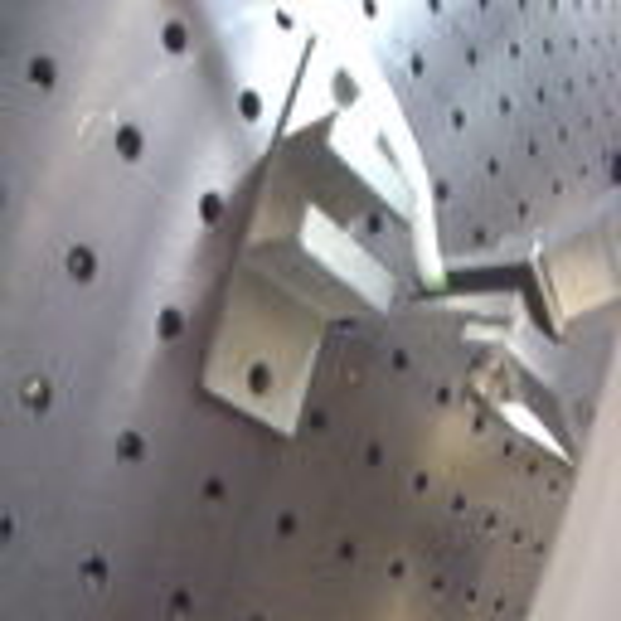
What's the distance from my viewpoint to the spot at <303, 254>? (in centimeters) Leave out the unit.
Answer:
11.2
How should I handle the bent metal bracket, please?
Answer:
Grip an upright tab, minding the edges.
Report the point-to-point distance between the spot at pixel <36, 589> and the spot at <303, 254>. (in centimeters) Leave out the unit.
Answer:
8.7
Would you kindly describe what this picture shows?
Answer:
A bent metal bracket with upright tabs sits on a metal surface dotted with rows of holes, with a curved white strip and other metallic and dark parts near it.
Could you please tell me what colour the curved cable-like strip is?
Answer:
The curved strip is white, with a small touch of green at its lower end.
